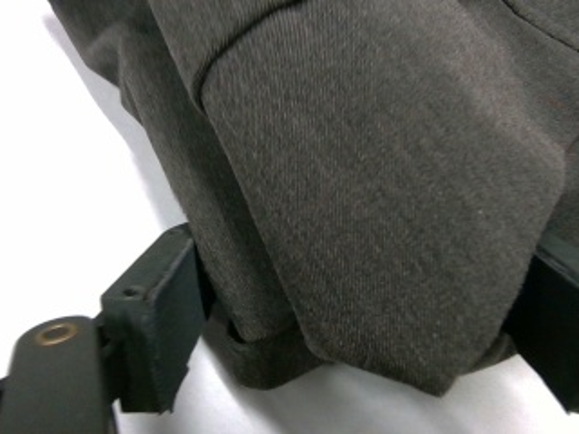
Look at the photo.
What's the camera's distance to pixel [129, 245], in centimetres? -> 13.0 cm
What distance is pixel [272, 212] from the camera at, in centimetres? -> 7.2 cm
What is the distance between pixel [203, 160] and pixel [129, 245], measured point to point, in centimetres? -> 6.0 cm
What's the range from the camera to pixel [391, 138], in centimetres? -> 6.9 cm
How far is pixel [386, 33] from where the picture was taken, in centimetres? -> 6.8 cm
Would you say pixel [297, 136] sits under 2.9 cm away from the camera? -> no
